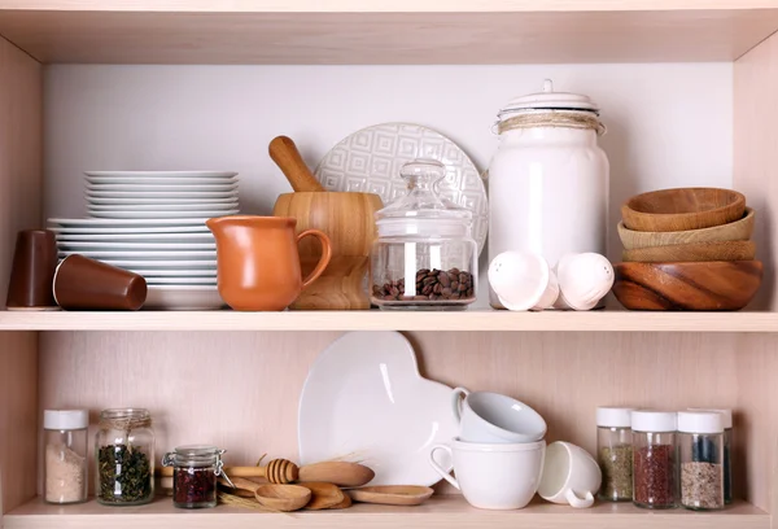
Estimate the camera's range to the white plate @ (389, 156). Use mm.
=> 2107 mm.
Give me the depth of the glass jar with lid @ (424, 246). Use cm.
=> 189.9 cm.
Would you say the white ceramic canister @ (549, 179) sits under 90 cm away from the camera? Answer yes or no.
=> No.
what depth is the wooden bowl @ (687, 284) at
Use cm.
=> 185.9 cm.
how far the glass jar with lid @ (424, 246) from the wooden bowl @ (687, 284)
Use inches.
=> 13.0 in.
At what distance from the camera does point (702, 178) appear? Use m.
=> 2.116 m.
